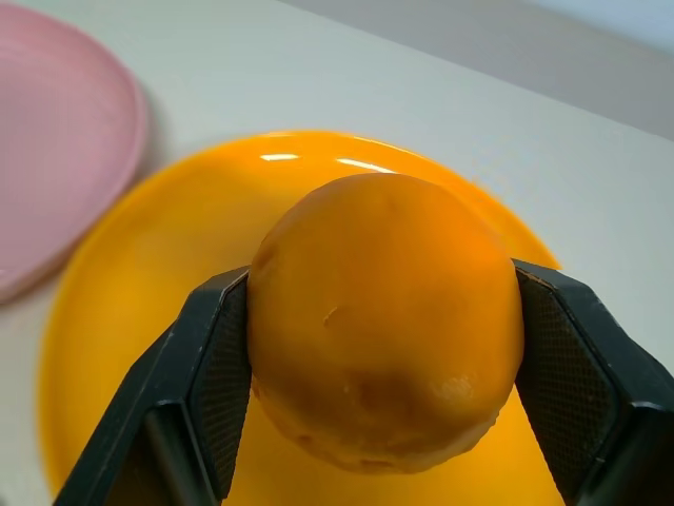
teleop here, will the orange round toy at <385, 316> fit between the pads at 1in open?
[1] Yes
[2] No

2

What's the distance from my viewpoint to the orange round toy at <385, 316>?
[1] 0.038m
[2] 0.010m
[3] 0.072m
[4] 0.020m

3

